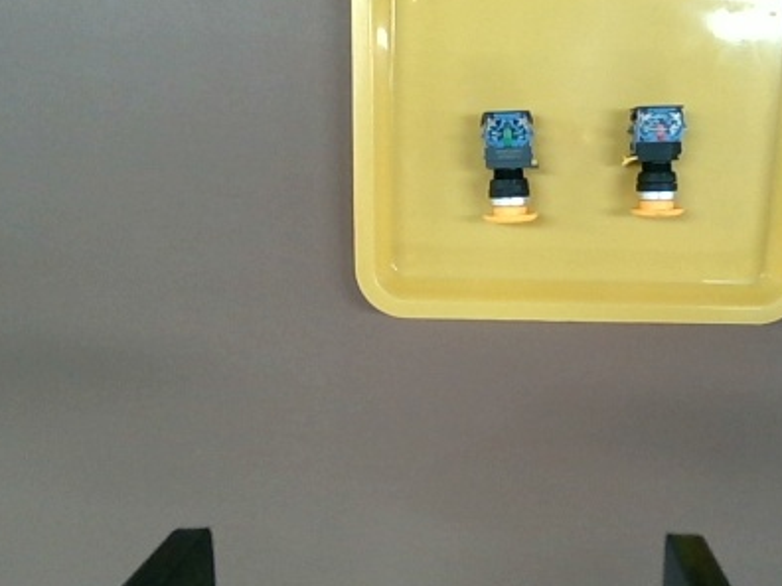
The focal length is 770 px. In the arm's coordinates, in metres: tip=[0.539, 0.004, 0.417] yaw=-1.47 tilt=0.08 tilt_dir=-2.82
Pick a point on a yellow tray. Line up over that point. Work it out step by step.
Yellow tray: at (577, 32)
Spot straight below the gripper: (466, 244)
Offset right in the picture ≈ 0.082 m
Offset up in the picture ≈ 0.153 m
Picture right, in the arm's axes = (cos(yaw), sin(yaw)) = (cos(-1.47), sin(-1.47)) = (0.101, -0.995)
Picture up, in the arm's axes = (-sin(yaw), cos(yaw)) = (0.995, 0.101)
Move = offset right × picture right + offset up × picture up = 0.082 × (0.101, -0.995) + 0.153 × (0.995, 0.101) = (0.161, -0.066) m
Goal = tip + move = (0.539, 0.004) + (0.161, -0.066) = (0.700, -0.062) m
Distance to move = √(0.161² + (-0.066)²) = 0.174 m
Already lined up (within 0.02 m)? 0.174 ≥ 0.02, so no
